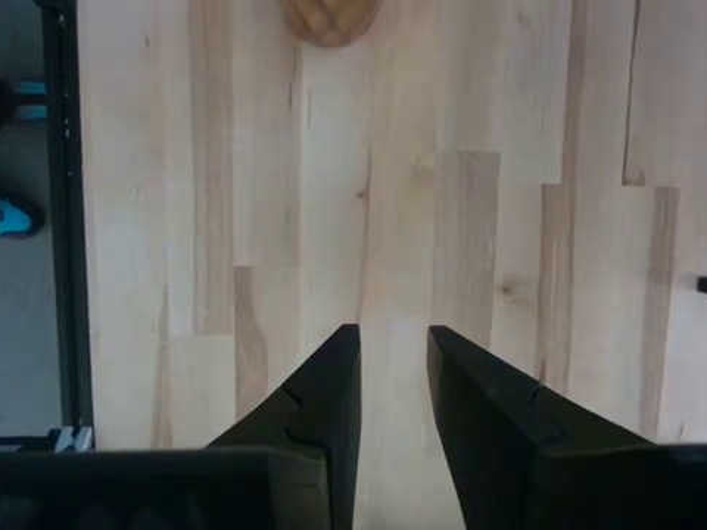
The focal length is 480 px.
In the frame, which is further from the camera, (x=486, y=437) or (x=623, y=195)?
(x=623, y=195)

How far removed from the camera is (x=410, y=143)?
0.320 metres

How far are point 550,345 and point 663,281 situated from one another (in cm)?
9.4

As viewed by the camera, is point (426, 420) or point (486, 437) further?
point (426, 420)

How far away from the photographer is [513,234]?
331mm

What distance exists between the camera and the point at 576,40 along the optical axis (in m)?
0.318

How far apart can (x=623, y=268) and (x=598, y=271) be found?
0.019 m

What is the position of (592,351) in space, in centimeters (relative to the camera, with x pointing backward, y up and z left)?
(-34.4, -6.3, -17.4)

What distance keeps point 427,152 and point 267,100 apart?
0.364ft

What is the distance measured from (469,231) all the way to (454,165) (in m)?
0.046

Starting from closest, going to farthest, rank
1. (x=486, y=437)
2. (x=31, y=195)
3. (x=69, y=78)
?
(x=486, y=437), (x=69, y=78), (x=31, y=195)

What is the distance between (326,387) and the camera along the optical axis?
0.074m

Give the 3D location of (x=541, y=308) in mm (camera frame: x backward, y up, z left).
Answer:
(-338, -31, -134)

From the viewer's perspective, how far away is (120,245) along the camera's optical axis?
0.318 meters

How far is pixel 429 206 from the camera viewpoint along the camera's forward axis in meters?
0.326

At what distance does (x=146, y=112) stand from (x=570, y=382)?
1.137ft

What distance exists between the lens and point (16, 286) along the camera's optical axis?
1051 millimetres

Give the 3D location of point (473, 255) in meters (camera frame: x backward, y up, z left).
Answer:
(-0.331, 0.007, -0.083)

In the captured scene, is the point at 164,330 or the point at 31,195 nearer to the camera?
the point at 164,330

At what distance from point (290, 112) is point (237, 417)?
8.33 inches

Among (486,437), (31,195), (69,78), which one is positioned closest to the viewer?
(486,437)

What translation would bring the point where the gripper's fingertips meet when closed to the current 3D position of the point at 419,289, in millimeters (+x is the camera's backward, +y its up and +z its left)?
(-223, 2, -33)

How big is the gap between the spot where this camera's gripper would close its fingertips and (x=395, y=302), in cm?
22.4

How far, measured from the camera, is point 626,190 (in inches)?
13.05

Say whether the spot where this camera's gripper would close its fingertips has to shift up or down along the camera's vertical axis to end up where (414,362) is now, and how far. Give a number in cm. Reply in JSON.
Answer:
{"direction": "down", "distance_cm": 5.1}

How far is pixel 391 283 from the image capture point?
1.085ft

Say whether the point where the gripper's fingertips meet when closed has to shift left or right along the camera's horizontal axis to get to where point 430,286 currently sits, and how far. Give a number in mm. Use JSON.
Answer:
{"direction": "right", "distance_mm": 42}
